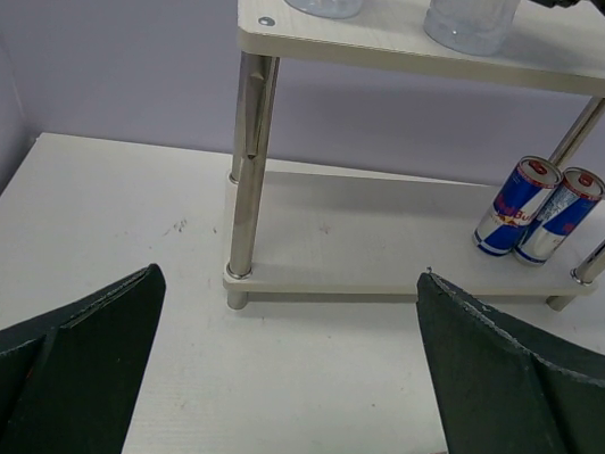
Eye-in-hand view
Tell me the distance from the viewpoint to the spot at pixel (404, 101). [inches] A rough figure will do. 27 in
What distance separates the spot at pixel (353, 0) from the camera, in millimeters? 337 mm
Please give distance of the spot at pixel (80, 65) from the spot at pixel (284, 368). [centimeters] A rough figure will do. 51 cm
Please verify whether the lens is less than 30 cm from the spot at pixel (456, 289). yep
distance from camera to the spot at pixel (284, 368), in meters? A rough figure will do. 0.51 m
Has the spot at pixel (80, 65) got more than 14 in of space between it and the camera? yep
